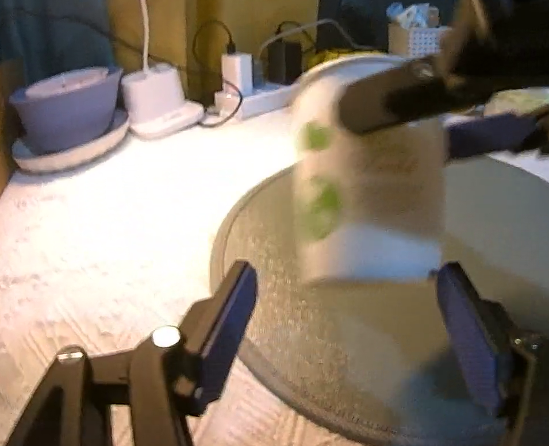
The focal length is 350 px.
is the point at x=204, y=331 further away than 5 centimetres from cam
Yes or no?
yes
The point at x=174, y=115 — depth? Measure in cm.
I'd estimate 46.4 centimetres.
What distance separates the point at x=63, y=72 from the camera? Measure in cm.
43.3 centimetres.
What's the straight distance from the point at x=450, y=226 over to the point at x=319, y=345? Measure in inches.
Somewhere around 5.5 inches.
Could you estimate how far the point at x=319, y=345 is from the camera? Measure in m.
0.177 metres from the camera.
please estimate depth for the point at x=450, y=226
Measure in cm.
About 24.2 centimetres from the camera.
